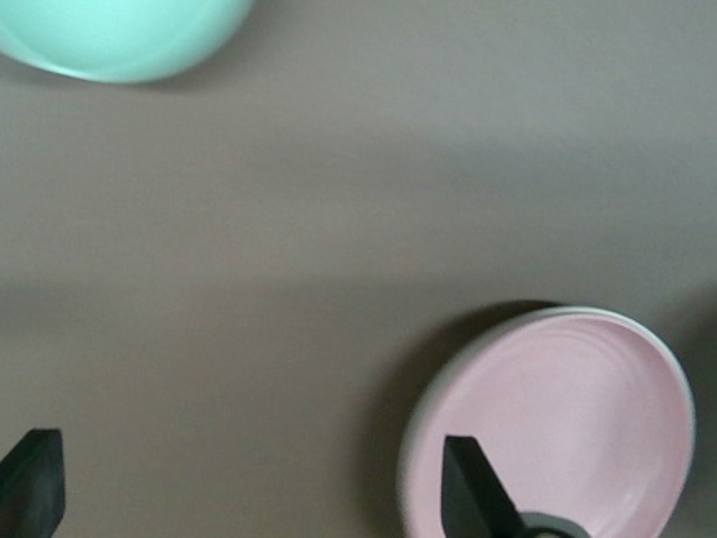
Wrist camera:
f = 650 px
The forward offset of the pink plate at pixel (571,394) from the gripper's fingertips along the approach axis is 0.225 m.
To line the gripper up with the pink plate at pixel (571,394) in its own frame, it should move 0.181 m right and 0.061 m down.
